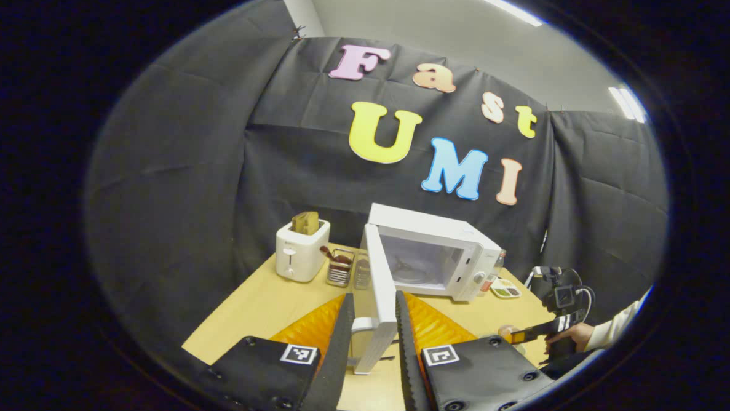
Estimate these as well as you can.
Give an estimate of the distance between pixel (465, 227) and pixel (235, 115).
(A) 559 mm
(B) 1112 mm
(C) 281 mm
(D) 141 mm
(B)
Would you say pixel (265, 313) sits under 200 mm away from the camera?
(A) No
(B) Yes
(A)
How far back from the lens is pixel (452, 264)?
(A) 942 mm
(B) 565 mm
(B)
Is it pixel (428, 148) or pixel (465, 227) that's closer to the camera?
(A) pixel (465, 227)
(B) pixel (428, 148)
(A)
